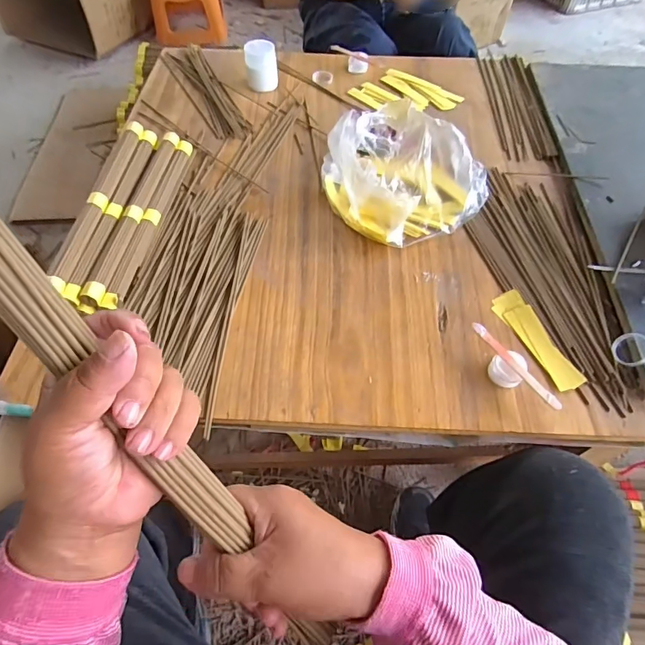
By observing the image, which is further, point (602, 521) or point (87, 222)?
point (87, 222)

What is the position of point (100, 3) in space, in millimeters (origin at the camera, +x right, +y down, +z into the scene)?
(-781, -1122, 1556)

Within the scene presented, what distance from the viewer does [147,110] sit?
0.763 meters

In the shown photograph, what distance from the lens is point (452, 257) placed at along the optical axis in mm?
596

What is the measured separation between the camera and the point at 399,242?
0.587 meters

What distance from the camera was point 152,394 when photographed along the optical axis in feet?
0.729

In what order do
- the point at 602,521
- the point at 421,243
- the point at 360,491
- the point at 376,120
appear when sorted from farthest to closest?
the point at 360,491 > the point at 376,120 > the point at 421,243 > the point at 602,521

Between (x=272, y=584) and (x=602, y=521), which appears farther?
(x=602, y=521)

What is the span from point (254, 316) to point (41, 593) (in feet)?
1.169

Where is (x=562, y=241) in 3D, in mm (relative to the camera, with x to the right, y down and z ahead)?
(330, -111, 608)

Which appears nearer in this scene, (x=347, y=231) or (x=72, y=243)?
(x=72, y=243)

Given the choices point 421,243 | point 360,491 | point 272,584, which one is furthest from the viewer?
point 360,491

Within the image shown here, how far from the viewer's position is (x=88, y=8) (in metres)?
1.525

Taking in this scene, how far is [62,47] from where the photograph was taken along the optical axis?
1.683 metres

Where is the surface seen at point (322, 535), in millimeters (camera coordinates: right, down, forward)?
(0, 118, 245)

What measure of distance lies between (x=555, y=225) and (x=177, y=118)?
0.630 metres

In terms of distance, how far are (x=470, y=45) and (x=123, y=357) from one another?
3.433 feet

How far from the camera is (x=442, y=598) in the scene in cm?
24.0

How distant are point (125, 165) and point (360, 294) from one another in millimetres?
375

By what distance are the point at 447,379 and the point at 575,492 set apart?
0.520 ft

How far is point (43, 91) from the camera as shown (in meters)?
1.536

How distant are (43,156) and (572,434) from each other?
152.5cm

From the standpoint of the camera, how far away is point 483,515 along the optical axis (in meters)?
0.443
